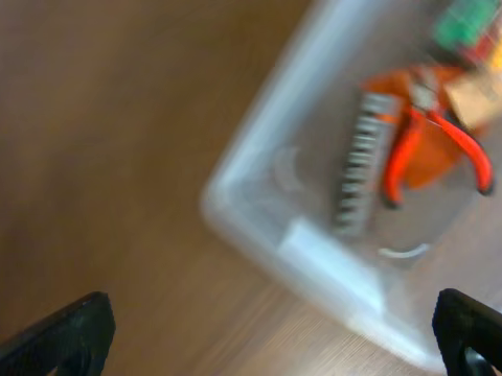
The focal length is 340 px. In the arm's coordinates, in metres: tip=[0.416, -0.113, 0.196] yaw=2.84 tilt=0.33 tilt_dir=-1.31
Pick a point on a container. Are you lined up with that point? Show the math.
Container: at (501, 241)
Spot straight below the gripper: (318, 185)
Gap right in the picture ~ 0.154 m
Gap up in the picture ~ -0.041 m
Picture right, in the arm's axes = (cos(yaw), sin(yaw)) = (cos(2.84), sin(2.84)) = (-0.955, 0.297)
Picture up, in the arm's axes = (-sin(yaw), cos(yaw)) = (-0.297, -0.955)
Move = gap right * picture right + gap up * picture up = 0.154 * (-0.955, 0.297) + (-0.041) * (-0.297, -0.955) = (-0.135, 0.085) m
Target = tip + move = (0.416, -0.113) + (-0.135, 0.085) = (0.281, -0.028) m
Length of the move = sqrt((-0.135)**2 + 0.085**2) = 0.160 m
Lined up (within 0.02 m)? 0.160 >= 0.02, so no
